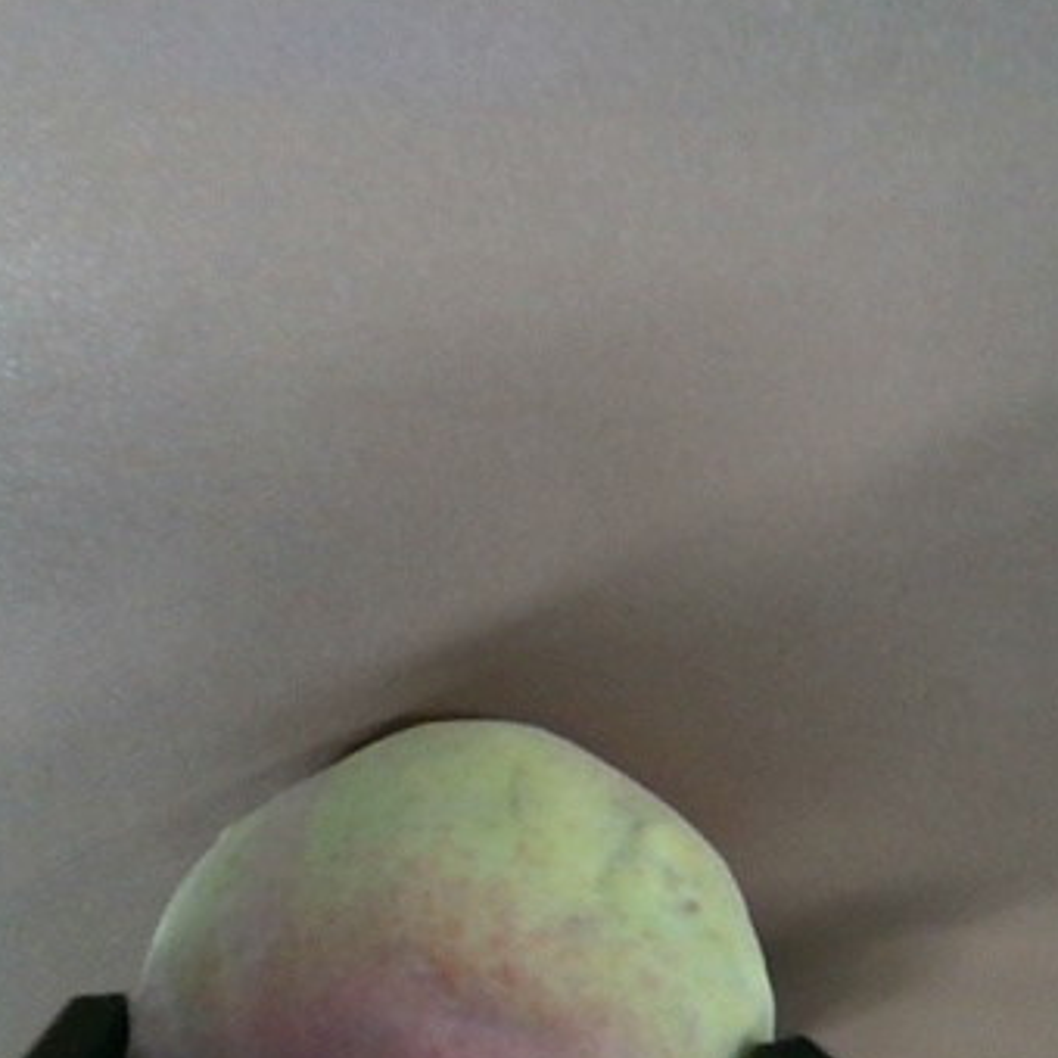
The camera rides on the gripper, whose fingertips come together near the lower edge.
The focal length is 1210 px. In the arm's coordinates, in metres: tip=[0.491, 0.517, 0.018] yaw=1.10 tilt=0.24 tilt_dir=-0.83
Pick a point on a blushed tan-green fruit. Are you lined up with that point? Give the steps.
Blushed tan-green fruit: at (455, 991)
Going straight down, the gripper lands at: (471, 953)
Offset right in the image ≈ 0.004 m
Offset up in the image ≈ 0.029 m, ignoring height (the point only appears below the landing spot because of the viewpoint)
Image right, in the arm's axes = (cos(yaw), sin(yaw)) = (cos(1.10), sin(1.10)) = (0.454, 0.891)
Image up, in the arm's axes = (-sin(yaw), cos(yaw)) = (-0.891, 0.454)
Move = offset right × image right + offset up × image up = 0.004 × (0.454, 0.891) + 0.029 × (-0.891, 0.454) = (-0.024, 0.017) m
Target = tip + move = (0.491, 0.517) + (-0.024, 0.017) = (0.467, 0.534) m
Distance to move = √((-0.024)² + 0.017²) = 0.029 m
Lined up (within 0.02 m)? 0.029 ≥ 0.02, so no
